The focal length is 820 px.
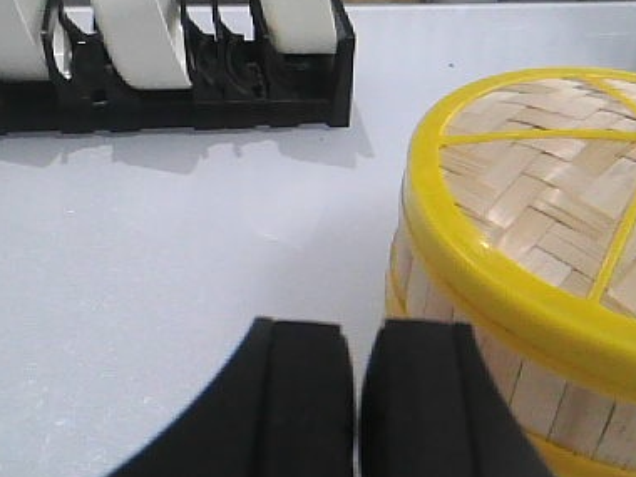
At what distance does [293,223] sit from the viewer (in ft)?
1.815

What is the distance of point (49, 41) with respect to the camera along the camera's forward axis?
1.944ft

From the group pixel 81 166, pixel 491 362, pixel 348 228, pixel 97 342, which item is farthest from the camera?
pixel 81 166

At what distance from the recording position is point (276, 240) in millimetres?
538

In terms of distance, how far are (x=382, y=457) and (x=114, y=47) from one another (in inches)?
21.47

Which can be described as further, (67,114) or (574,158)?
(67,114)

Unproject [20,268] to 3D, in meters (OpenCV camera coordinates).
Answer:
(-0.177, 0.017, 0.504)

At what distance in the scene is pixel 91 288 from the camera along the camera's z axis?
0.495 meters

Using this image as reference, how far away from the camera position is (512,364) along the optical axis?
31.9cm

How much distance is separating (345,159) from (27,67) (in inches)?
9.34

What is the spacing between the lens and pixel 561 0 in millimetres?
1031

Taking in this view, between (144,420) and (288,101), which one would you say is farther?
(288,101)

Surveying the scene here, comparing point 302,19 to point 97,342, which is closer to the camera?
point 97,342

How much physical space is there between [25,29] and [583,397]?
0.449m

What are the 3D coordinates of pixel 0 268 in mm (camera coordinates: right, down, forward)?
(-188, 17, 503)

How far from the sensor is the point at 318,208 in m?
0.567

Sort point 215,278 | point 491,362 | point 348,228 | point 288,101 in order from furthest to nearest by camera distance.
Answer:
point 288,101
point 348,228
point 215,278
point 491,362

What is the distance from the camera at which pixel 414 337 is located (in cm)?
10.6

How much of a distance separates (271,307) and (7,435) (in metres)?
0.155

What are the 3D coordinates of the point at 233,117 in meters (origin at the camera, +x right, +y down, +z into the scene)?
(-0.065, -0.093, 0.632)

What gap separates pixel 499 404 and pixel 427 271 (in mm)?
254

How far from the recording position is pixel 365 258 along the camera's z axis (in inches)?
20.80

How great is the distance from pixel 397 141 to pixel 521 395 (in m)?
0.341
